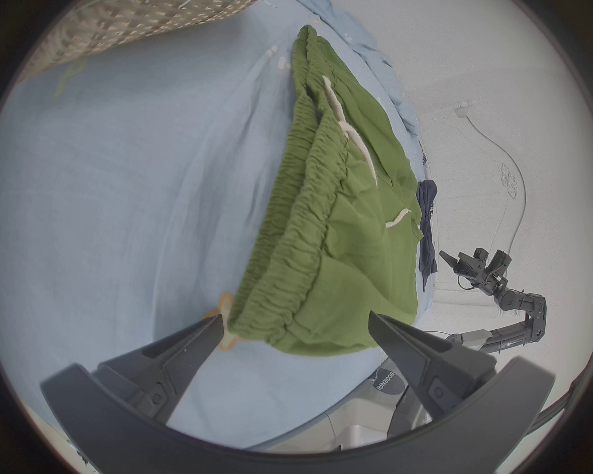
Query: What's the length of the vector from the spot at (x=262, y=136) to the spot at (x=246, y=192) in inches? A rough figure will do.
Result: 2
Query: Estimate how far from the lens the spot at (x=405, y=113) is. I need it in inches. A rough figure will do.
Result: 22
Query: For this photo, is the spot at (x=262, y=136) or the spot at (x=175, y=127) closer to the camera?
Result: spot at (x=175, y=127)
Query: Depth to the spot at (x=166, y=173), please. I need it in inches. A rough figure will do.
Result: 3
